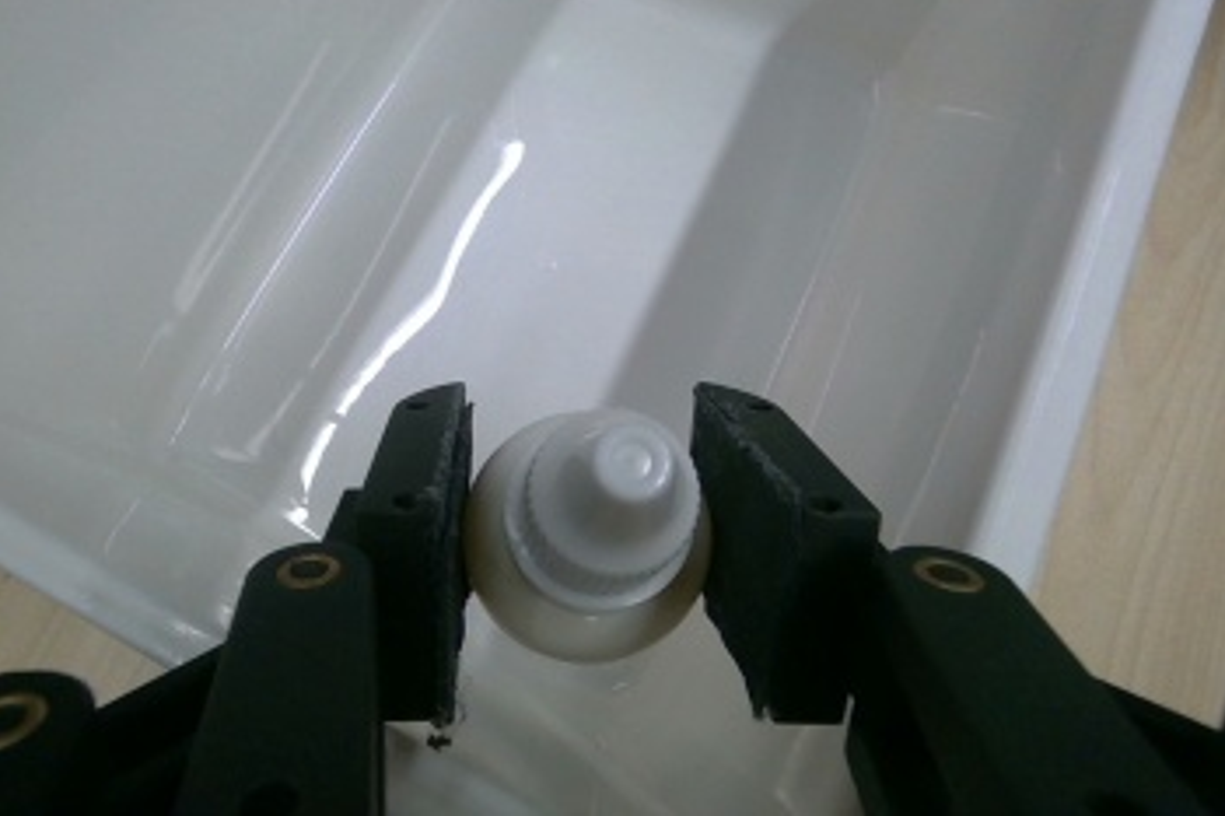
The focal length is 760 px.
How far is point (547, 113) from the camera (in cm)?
24.9
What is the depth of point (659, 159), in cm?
24.3
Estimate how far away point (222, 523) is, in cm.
21.6
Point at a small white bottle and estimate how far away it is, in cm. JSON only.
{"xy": [586, 537], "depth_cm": 8.1}
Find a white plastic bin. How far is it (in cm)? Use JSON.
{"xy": [1104, 306], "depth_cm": 9.0}
